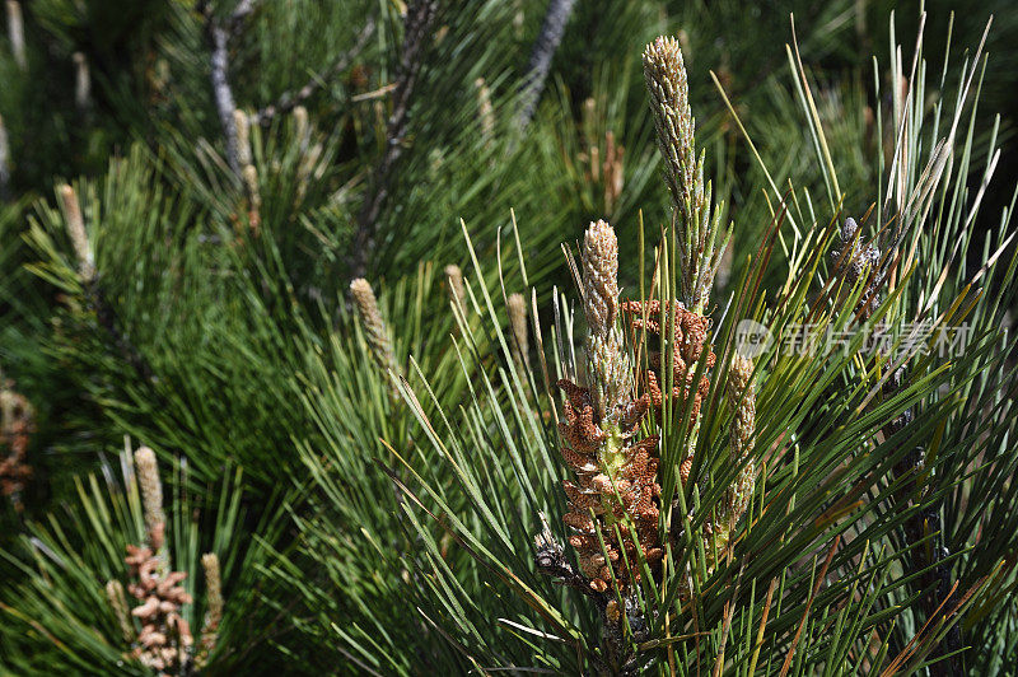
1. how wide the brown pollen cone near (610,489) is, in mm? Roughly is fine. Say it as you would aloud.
Twenty-eight millimetres.
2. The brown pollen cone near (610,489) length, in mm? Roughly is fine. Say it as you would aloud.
Sixty-four millimetres.
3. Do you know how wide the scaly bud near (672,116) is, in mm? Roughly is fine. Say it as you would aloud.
Eleven millimetres.
